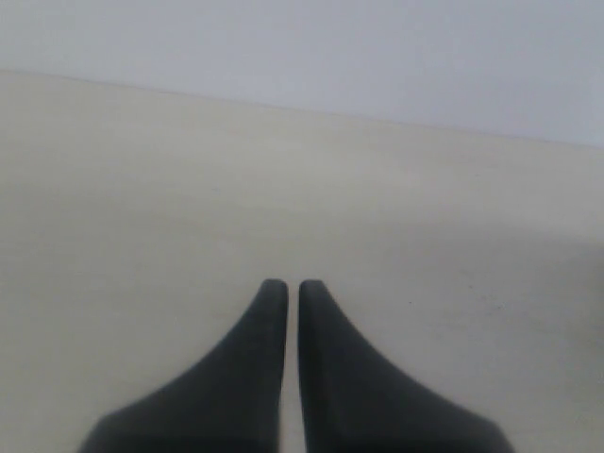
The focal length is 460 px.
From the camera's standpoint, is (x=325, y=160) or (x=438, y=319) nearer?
(x=438, y=319)

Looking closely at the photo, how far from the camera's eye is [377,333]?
1.156 feet

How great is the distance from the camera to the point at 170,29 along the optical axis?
0.618 meters

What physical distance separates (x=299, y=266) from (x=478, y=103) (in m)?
0.410

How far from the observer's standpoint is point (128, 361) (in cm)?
31.0

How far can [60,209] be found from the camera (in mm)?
431

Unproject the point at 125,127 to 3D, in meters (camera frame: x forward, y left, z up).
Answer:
(0.575, 0.215, 0.096)

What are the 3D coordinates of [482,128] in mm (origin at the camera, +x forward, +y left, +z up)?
(683, -267, 112)

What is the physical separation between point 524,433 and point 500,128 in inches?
19.08

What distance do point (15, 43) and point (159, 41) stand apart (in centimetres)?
20.4

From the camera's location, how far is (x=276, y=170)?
53.3 cm

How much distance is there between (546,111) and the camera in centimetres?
66.1

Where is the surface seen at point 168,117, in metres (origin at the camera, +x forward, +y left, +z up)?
(0.611, 0.173, 0.115)

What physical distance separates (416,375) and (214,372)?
283mm

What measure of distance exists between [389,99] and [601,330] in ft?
1.297

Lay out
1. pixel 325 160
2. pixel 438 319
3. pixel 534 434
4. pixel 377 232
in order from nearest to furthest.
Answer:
pixel 534 434 < pixel 438 319 < pixel 377 232 < pixel 325 160

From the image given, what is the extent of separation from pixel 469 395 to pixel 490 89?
460mm

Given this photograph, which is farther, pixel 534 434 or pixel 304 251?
pixel 304 251

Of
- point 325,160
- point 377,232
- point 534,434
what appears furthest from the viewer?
point 325,160

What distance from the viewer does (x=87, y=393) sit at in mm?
289

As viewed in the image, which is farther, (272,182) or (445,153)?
(445,153)

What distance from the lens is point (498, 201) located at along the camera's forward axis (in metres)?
0.533

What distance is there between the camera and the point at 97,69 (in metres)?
0.659
